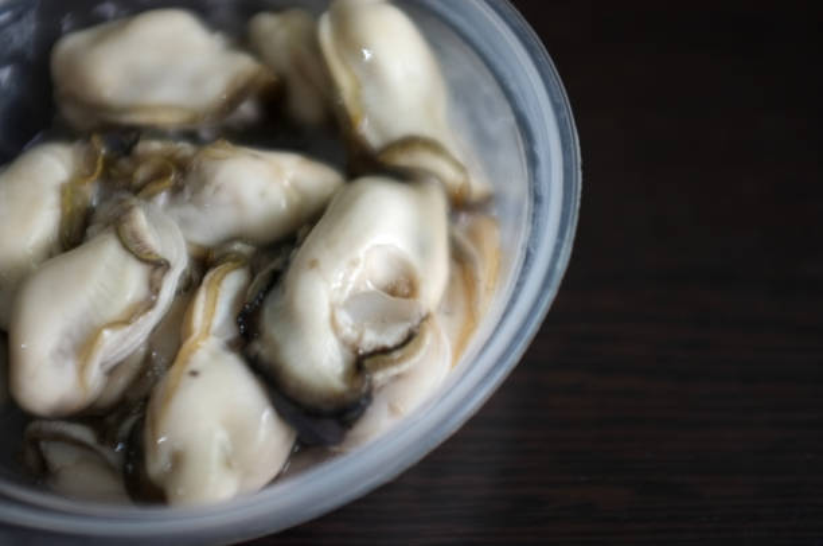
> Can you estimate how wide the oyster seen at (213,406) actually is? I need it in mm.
30 millimeters
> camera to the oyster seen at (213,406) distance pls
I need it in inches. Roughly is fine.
12 inches
